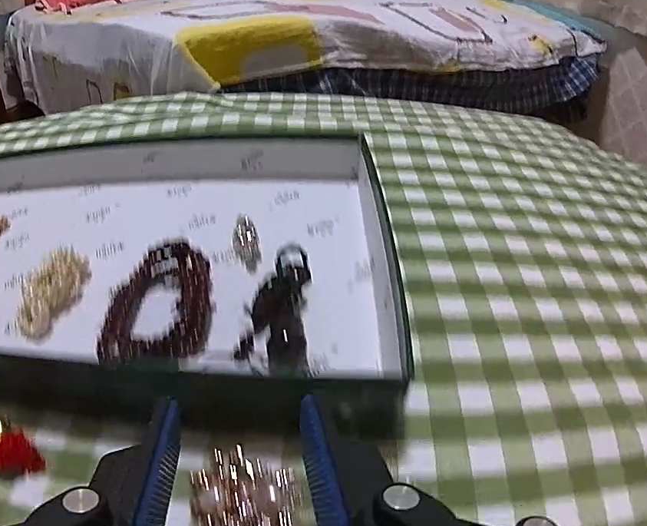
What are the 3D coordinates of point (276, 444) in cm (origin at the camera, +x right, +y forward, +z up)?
(-1.6, 16.3, -6.7)

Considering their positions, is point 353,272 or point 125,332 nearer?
point 125,332

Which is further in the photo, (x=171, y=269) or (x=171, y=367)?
(x=171, y=269)

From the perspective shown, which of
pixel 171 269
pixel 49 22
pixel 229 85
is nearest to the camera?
pixel 171 269

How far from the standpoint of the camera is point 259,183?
1.055 ft

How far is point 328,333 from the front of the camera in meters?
0.209

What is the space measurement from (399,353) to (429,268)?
0.323 ft

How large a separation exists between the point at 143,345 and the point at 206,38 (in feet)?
1.633

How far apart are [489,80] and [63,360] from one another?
1.037m

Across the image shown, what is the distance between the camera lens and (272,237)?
0.269m

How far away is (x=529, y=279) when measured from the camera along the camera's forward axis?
0.251 m

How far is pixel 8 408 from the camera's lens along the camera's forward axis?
16.1cm

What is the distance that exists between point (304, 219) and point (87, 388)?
0.554 ft

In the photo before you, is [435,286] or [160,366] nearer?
[160,366]

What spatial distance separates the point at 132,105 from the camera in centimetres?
50.8

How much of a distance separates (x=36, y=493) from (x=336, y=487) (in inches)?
4.91

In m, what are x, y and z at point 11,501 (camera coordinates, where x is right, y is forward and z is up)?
(-0.112, 0.129, -0.088)

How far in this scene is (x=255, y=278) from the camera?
0.239 meters

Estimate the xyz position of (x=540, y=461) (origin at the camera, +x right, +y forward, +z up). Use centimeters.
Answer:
(8.9, 15.9, -7.4)

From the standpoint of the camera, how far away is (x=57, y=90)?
112.8 centimetres

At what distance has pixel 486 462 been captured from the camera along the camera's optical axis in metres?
0.160

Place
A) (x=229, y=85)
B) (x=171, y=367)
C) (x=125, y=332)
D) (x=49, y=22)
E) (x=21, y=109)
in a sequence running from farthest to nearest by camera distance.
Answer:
(x=21, y=109), (x=49, y=22), (x=229, y=85), (x=125, y=332), (x=171, y=367)

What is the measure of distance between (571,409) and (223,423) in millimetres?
148
